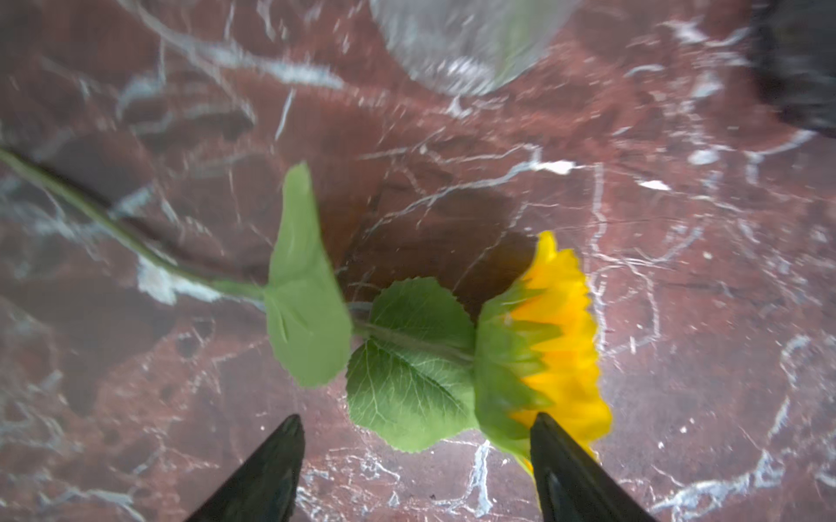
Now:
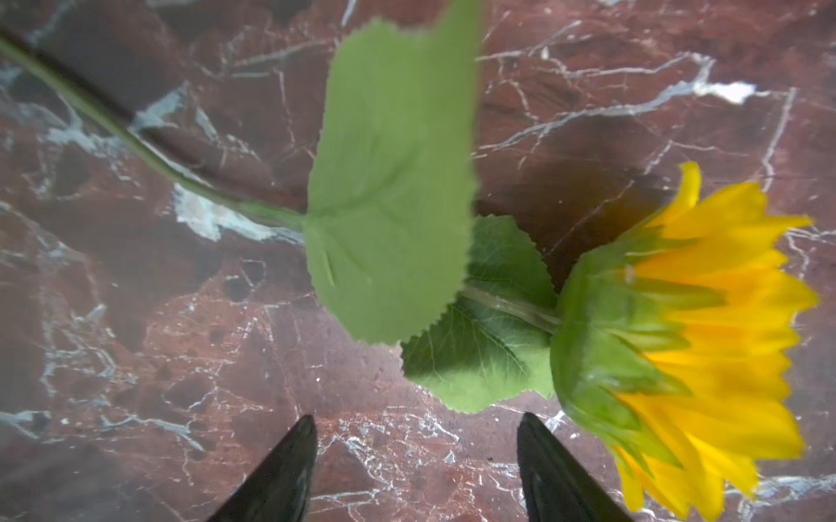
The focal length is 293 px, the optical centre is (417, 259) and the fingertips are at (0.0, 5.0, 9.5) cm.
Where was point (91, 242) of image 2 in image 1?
[57, 314]
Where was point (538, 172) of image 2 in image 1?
[432, 230]
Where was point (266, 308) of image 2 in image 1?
[214, 362]
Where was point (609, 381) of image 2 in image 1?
[503, 403]
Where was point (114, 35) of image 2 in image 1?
[101, 152]
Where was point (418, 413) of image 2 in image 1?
[359, 454]
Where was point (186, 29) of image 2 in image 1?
[157, 146]
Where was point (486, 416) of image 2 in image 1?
[422, 450]
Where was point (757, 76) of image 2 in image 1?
[572, 156]
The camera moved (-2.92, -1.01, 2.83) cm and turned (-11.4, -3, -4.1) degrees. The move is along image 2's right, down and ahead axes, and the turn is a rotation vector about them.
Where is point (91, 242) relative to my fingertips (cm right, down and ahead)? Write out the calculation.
Match in image 1: (57, 314)
Lens distortion: small, but non-square pixels can throw off triangulation
Estimated depth: about 12.5 cm
Right of the camera = (x - centre x) * depth / focal length = (91 - 417) * 12.5 / 293 = -13.9 cm
Down from the camera = (y - centre y) * depth / focal length = (242 - 259) * 12.5 / 293 = -0.7 cm
Offset = (right, down, depth) - fingertips = (-13.9, -0.7, 12.5) - (0.0, 5.0, 9.5) = (-13.9, -5.7, 3.0) cm
Is that point where the fingertips would close? no
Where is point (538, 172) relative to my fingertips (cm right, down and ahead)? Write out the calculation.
Match in image 1: (432, 230)
Lens distortion: small
Corrected for the turn = (432, 230) rotated by (11.4, 3, 4.1) degrees = (453, 171)
Parallax in x = 453 - 538 = -85 px
Pixels from centre = 453 - 417 = 36 px
Depth = (focal length * move right - pixels from centre * move ahead) / parallax = (293 * (-2.92) - 36 * 2.83) / (-85) = (-855.56 - 101.88) / (-85) = -957.44 / (-85) = 11.3 cm
Right of the camera: about 4.7 cm
Down from the camera: about -3.2 cm
Offset = (right, down, depth) - fingertips = (4.7, -3.2, 11.3) - (0.0, 5.0, 9.5) = (4.7, -8.2, 1.8) cm
Is that point where the fingertips would close? no
